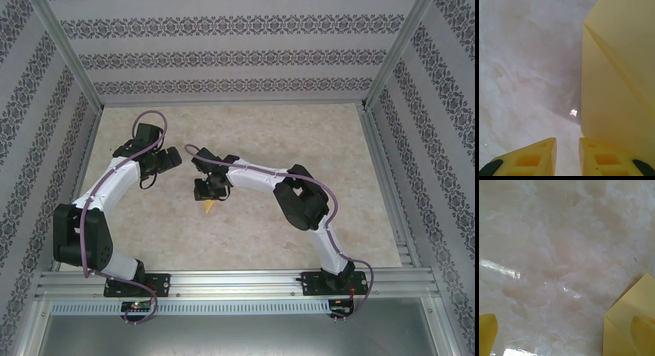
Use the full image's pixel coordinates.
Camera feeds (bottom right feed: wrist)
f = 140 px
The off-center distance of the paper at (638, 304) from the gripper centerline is 12 centimeters to the right.
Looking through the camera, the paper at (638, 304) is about 24 centimeters away.
